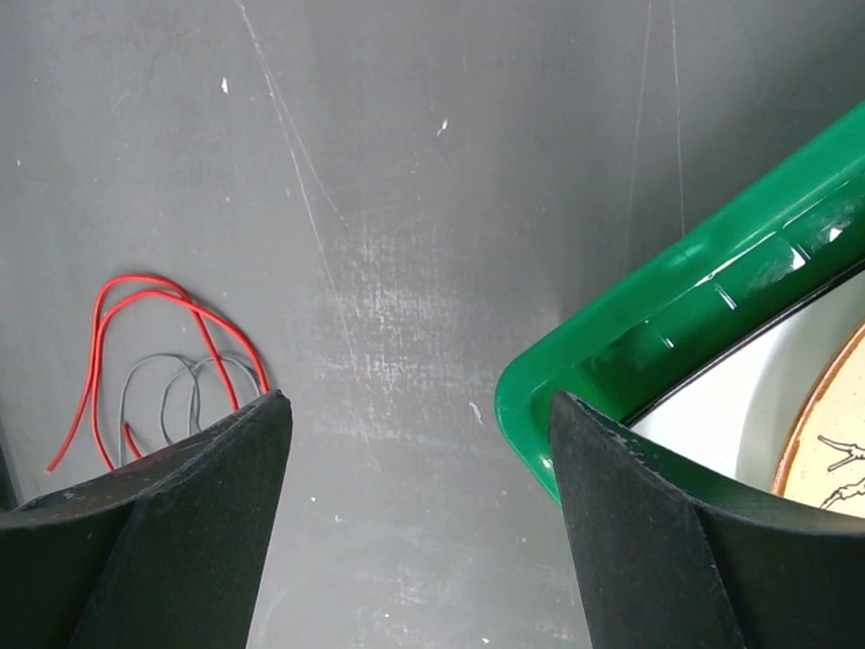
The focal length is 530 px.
How far should you strafe to line up with the beige plate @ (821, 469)? Use a full sentence. The lateral move that lines the hand up with the beige plate is 12.2 cm right.
How far to the side of the end effector does the green tray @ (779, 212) lie? Use a full sentence. To line the gripper up with the green tray, it needs to move 8.5 cm right.
Along the gripper's axis, how far is the green tray ahead of the jaws? Use a full sentence. Counting only the direction the gripper points, the green tray is ahead of the jaw tips by 1.9 cm.
